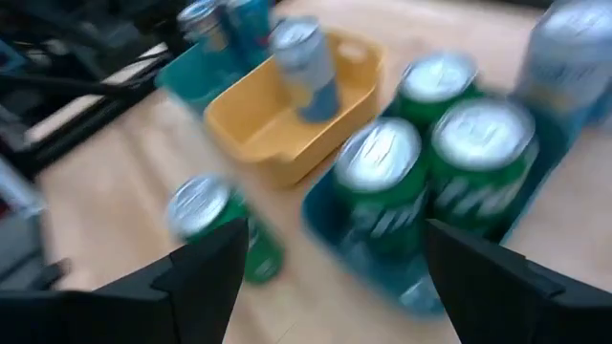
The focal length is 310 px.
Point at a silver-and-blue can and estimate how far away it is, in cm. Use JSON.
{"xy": [298, 42], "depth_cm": 33.1}
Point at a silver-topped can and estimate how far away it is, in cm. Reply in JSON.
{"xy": [483, 151], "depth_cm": 19.3}
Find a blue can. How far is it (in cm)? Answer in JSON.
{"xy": [198, 18], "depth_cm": 42.9}
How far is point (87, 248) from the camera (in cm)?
41.9
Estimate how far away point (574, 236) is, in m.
0.261
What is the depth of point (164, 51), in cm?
62.9
